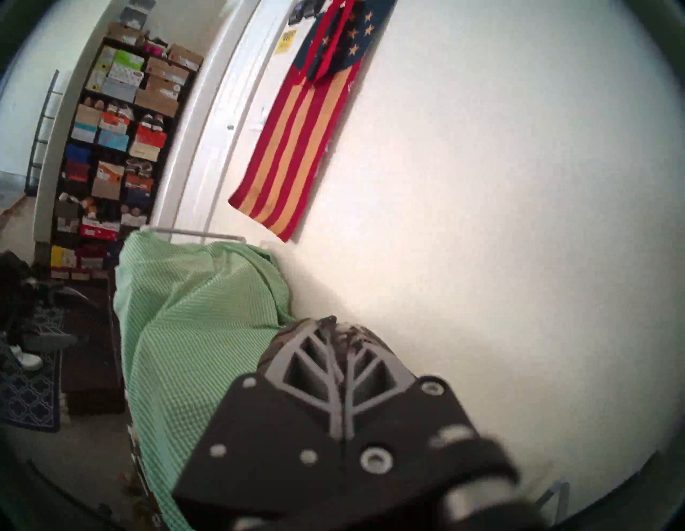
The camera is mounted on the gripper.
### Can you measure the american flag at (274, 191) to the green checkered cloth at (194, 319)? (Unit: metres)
Just about 0.471m.

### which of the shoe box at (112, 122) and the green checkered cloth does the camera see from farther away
Looks like the shoe box.

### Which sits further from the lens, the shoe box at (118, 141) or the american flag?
The shoe box is further away.

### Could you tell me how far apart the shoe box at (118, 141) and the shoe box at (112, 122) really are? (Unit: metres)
They're about 0.138m apart.

